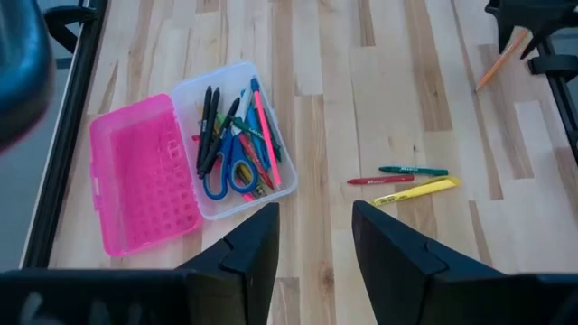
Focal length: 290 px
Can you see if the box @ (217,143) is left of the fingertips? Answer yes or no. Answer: yes
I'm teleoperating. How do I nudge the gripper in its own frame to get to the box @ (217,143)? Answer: left by 0.114m; down by 0.055m; forward by 0.295m
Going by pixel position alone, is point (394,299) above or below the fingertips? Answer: below
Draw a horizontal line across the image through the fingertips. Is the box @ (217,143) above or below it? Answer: above
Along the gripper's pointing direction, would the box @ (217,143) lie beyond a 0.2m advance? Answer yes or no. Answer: yes
